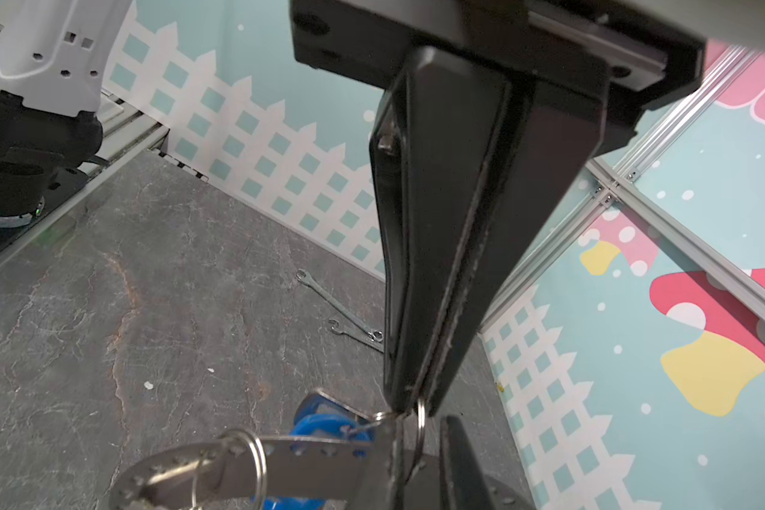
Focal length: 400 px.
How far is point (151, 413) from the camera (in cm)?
35.8
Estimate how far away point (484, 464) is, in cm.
60.1
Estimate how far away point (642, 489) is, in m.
0.550
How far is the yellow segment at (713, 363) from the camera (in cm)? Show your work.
Real size ≈ 9.7 cm
Edge pixels: (685, 397), (732, 341)
Size in pixels = sqrt((732 - 685)^2 + (397 - 341)^2) = 73 px
Distance = focal length * real size / size in pixels = 400 * 9.7 / 73 = 53.2 cm
